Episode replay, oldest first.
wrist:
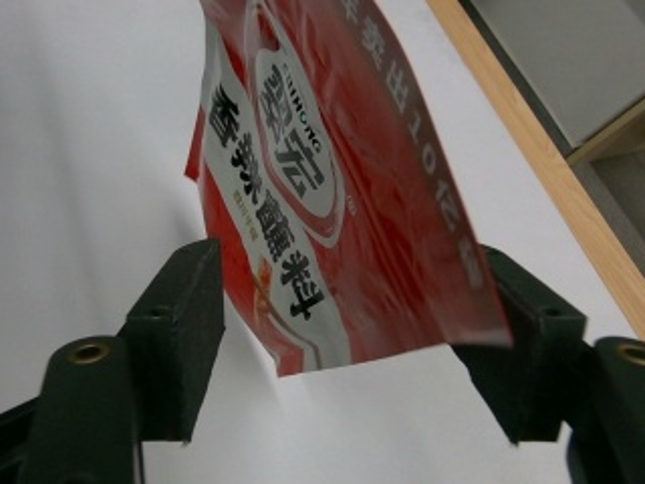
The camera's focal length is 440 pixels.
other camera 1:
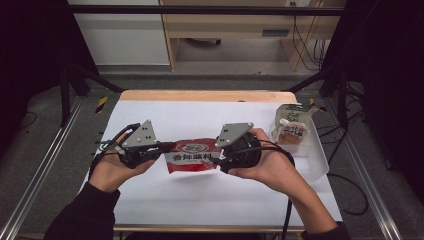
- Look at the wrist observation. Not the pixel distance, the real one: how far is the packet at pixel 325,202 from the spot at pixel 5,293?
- Approx. 24.7 cm.
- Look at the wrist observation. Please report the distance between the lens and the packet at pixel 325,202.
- Approx. 10.6 cm.
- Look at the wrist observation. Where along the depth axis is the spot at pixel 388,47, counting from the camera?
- Approx. 7.5 cm.
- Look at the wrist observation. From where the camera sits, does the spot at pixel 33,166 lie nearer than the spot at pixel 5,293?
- No.
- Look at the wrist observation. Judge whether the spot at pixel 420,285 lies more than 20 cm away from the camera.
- No.
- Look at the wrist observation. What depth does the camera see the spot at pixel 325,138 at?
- Approx. 9.6 cm.
